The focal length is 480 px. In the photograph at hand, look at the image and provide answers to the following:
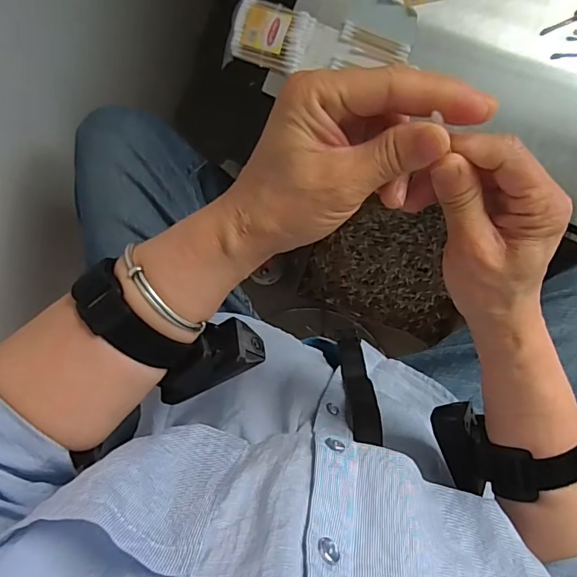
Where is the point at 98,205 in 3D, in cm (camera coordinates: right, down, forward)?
(-18.8, -8.2, 50.4)

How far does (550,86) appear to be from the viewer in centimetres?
49.2

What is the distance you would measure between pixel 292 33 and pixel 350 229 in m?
0.461

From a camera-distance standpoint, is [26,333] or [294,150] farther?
[26,333]

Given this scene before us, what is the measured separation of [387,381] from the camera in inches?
18.48

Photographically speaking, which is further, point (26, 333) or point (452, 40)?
point (452, 40)

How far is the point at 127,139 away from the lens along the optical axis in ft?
1.725

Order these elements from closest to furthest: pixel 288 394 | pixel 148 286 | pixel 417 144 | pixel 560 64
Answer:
pixel 417 144 → pixel 148 286 → pixel 288 394 → pixel 560 64

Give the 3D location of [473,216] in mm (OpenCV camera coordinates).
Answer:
(97, -37, 247)

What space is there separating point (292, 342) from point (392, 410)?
0.439 feet

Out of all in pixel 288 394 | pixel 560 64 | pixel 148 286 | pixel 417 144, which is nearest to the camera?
pixel 417 144

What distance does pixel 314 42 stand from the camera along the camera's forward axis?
50.8 centimetres

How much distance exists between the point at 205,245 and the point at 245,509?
131 mm

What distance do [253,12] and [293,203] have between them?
1.196 feet

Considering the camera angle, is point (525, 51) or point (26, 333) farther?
point (525, 51)

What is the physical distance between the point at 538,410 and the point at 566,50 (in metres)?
0.404

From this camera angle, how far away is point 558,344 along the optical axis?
458 mm

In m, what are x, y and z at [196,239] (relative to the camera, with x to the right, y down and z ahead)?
(-0.047, -0.025, 0.256)

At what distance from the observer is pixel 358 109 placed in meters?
0.223

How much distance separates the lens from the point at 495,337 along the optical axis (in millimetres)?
275

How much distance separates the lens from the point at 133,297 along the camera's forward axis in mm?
262

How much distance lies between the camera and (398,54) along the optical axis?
1.656 ft

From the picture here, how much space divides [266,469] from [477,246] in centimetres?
15.9
